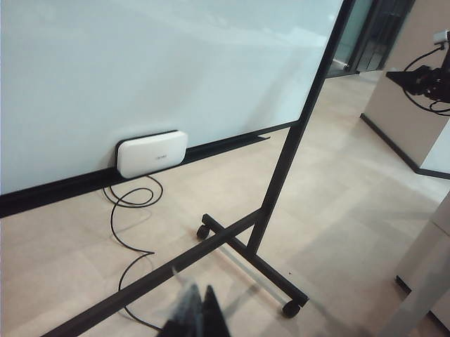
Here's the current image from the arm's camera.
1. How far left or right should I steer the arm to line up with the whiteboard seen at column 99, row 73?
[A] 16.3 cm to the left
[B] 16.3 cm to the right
A
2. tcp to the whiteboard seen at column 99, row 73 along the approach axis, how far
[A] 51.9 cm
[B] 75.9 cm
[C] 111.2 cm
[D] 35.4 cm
D
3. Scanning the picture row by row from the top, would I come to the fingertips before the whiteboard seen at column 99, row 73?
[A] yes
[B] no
B
